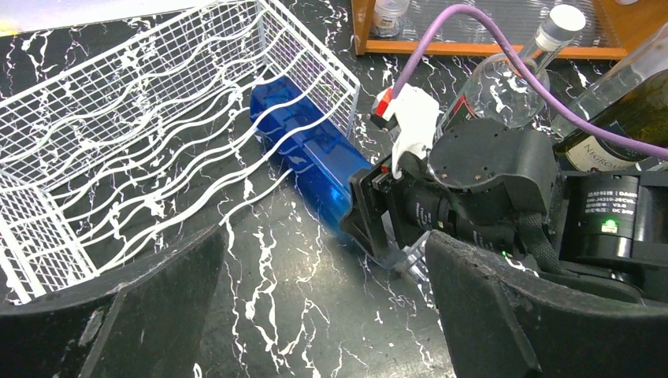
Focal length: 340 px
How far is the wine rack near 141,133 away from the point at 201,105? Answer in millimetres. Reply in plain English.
Best guess: 95 mm.
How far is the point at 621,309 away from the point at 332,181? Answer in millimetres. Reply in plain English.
Best guess: 352 mm.
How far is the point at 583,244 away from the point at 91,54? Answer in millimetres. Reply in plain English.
Best guess: 684 mm.
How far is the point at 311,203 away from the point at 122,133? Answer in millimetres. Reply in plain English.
Best guess: 295 mm.
